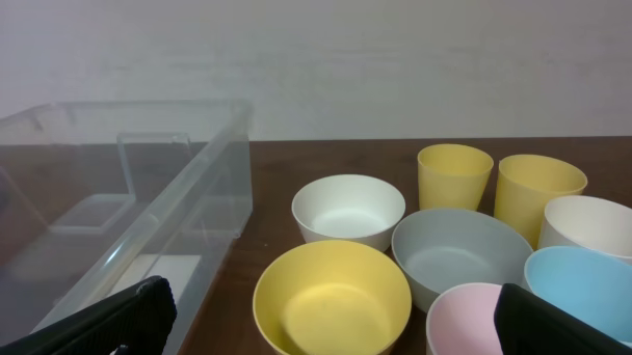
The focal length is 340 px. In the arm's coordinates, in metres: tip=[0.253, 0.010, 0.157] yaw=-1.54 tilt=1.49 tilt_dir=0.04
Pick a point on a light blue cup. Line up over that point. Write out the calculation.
Light blue cup: at (580, 279)
Going straight down, the gripper lands: below the image
Offset right in the image ≈ 0.167 m
Offset up in the image ≈ 0.109 m
Image right, in the arm's axes = (cos(yaw), sin(yaw)) = (cos(-1.54), sin(-1.54)) = (0.031, -1.000)
Image up, in the arm's axes = (-sin(yaw), cos(yaw)) = (1.000, 0.031)
Move = offset right · image right + offset up · image up = 0.167 · (0.031, -1.000) + 0.109 · (1.000, 0.031) = (0.114, -0.164) m
Target = tip + move = (0.253, 0.010) + (0.114, -0.164) = (0.367, -0.154) m
Length of the move = √(0.114² + (-0.164)²) = 0.200 m
Lined up before moving (within 0.02 m)? 0.200 ≥ 0.02, so no
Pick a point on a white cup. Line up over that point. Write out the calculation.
White cup: at (587, 222)
Going straight down, the gripper lands: below the image
Offset right in the image ≈ 0.212 m
Offset up in the image ≈ 0.171 m
Image right, in the arm's axes = (cos(yaw), sin(yaw)) = (cos(-1.54), sin(-1.54)) = (0.031, -1.000)
Image up, in the arm's axes = (-sin(yaw), cos(yaw)) = (1.000, 0.031)
Move = offset right · image right + offset up · image up = 0.212 · (0.031, -1.000) + 0.171 · (1.000, 0.031) = (0.178, -0.207) m
Target = tip + move = (0.253, 0.010) + (0.178, -0.207) = (0.431, -0.197) m
Length of the move = √(0.178² + (-0.207)²) = 0.273 m
Lined up before moving (within 0.02 m)? 0.273 ≥ 0.02, so no
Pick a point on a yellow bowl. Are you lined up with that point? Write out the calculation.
Yellow bowl: at (331, 306)
Going straight down, the gripper lands: below the image
Offset right in the image ≈ -0.014 m
Offset up in the image ≈ 0.139 m
Image right, in the arm's axes = (cos(yaw), sin(yaw)) = (cos(-1.54), sin(-1.54)) = (0.031, -1.000)
Image up, in the arm's axes = (-sin(yaw), cos(yaw)) = (1.000, 0.031)
Move = offset right · image right + offset up · image up = -0.014 · (0.031, -1.000) + 0.139 · (1.000, 0.031) = (0.139, 0.018) m
Target = tip + move = (0.253, 0.010) + (0.139, 0.018) = (0.392, 0.028) m
Length of the move = √(0.139² + 0.018²) = 0.140 m
Lined up (within 0.02 m)? 0.140 ≥ 0.02, so no
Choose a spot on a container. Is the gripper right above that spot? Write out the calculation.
Container: at (126, 183)
Going straight down, the gripper lands: below the image
Offset right in the image ≈ -0.286 m
Offset up in the image ≈ 0.325 m
Image right, in the arm's axes = (cos(yaw), sin(yaw)) = (cos(-1.54), sin(-1.54)) = (0.031, -1.000)
Image up, in the arm's axes = (-sin(yaw), cos(yaw)) = (1.000, 0.031)
Move = offset right · image right + offset up · image up = -0.286 · (0.031, -1.000) + 0.325 · (1.000, 0.031) = (0.316, 0.296) m
Target = tip + move = (0.253, 0.010) + (0.316, 0.296) = (0.569, 0.306) m
Length of the move = √(0.316² + 0.296²) = 0.433 m
Lined up (within 0.02 m)? 0.433 ≥ 0.02, so no
